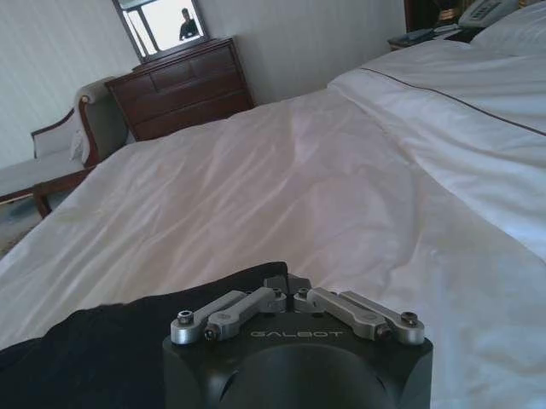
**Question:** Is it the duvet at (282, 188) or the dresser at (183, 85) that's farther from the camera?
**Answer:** The dresser

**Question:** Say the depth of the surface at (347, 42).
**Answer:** 308 cm

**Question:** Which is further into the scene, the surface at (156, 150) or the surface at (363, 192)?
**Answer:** The surface at (156, 150)

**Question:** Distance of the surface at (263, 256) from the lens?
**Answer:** 59 cm

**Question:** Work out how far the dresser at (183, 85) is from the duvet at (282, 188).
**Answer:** 236 cm

